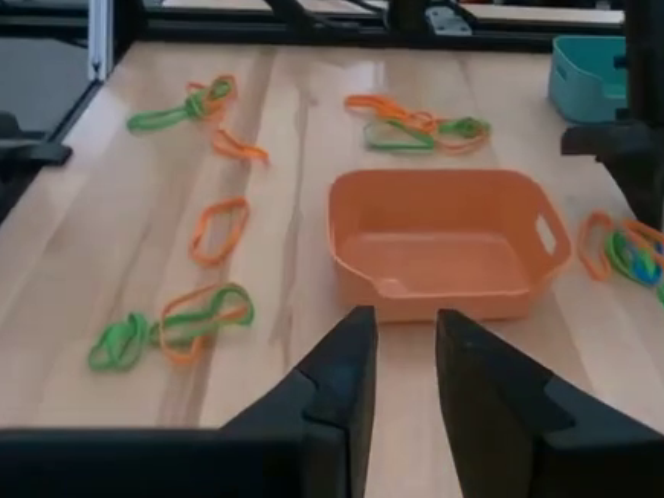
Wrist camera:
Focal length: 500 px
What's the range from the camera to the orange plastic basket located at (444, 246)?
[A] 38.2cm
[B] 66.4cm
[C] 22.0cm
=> [A]
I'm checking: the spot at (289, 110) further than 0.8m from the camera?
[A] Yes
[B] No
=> [B]
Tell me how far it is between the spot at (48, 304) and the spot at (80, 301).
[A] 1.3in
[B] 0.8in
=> [B]
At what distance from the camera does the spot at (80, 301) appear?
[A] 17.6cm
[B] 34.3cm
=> [B]
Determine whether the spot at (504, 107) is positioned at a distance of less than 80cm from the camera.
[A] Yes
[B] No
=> [A]
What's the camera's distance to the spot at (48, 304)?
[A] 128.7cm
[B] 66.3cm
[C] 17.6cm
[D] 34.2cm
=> [D]
